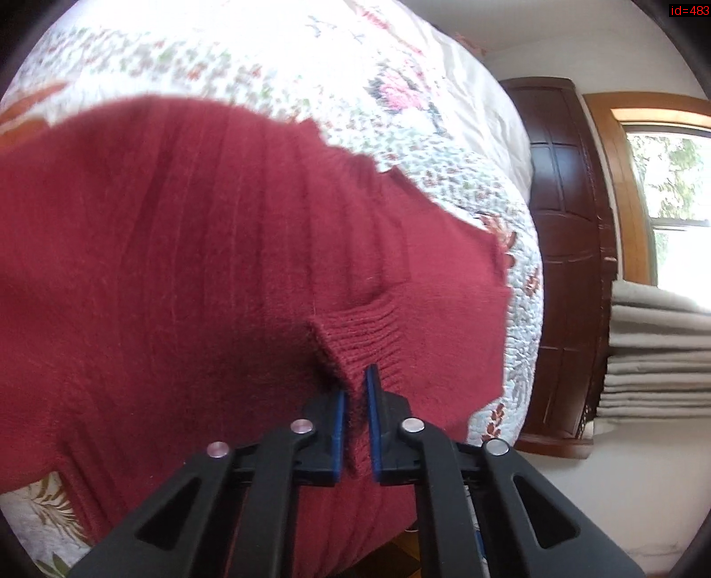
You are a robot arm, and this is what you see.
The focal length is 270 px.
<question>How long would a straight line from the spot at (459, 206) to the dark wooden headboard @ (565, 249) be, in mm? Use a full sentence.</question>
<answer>Taking depth into account, the spot at (459, 206) and the dark wooden headboard @ (565, 249) are 831 mm apart.</answer>
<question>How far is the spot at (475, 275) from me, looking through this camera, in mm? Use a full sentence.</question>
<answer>The camera sees the spot at (475, 275) at a depth of 253 mm.</answer>
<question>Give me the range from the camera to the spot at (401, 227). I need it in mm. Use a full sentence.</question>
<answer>The distance from the camera to the spot at (401, 227) is 196 mm.</answer>
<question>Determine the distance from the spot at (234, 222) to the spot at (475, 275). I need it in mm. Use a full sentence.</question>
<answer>The actual distance between the spot at (234, 222) and the spot at (475, 275) is close to 225 mm.</answer>
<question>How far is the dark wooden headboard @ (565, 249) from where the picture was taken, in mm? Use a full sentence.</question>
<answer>The z-distance from the camera to the dark wooden headboard @ (565, 249) is 819 mm.</answer>
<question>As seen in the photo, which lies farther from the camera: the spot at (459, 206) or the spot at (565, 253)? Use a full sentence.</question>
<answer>Comparing how far the spot at (459, 206) and the spot at (565, 253) are from the camera, the farther is the spot at (565, 253).</answer>
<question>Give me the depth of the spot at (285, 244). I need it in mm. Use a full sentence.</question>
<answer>The distance from the camera to the spot at (285, 244) is 129 mm.</answer>
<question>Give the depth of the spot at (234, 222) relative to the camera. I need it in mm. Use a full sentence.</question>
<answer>Along the camera's viewing axis, the spot at (234, 222) is 114 mm out.</answer>
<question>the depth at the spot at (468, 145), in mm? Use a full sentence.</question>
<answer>From the lens, the spot at (468, 145) is about 615 mm away.</answer>
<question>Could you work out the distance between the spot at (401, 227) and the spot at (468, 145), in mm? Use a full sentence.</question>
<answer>Measured in 3D, the distance from the spot at (401, 227) to the spot at (468, 145) is 630 mm.</answer>
